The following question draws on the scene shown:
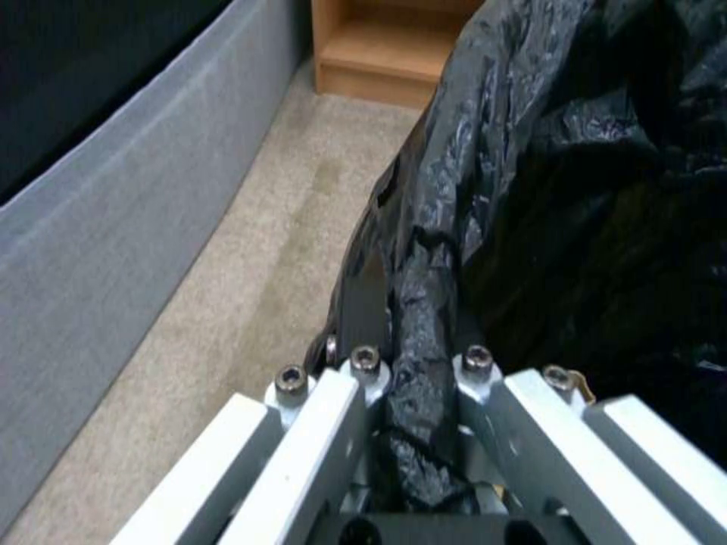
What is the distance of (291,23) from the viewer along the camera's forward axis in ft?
2.695

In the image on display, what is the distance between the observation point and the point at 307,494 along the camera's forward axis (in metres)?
0.065

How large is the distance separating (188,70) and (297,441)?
0.543 metres

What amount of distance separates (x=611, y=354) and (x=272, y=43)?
2.341 ft

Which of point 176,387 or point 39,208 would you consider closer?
point 39,208

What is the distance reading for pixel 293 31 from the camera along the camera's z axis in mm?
834

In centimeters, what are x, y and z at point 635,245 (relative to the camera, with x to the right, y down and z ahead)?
(14.2, -1.0, 19.2)

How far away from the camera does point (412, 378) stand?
0.304ft

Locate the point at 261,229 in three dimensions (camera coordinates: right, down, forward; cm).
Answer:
(-16.4, -5.2, 60.2)

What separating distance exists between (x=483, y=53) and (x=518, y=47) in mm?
17

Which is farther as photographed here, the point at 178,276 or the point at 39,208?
the point at 178,276

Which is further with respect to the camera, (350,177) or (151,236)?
(350,177)

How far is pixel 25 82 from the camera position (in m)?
0.340

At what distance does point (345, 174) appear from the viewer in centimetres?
68.8

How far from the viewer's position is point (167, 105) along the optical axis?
467 millimetres

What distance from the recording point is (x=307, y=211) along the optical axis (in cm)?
62.9

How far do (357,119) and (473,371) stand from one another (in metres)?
0.751

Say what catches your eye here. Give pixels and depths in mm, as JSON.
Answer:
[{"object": "crinkled black bag", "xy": [576, 188], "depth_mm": 181}]
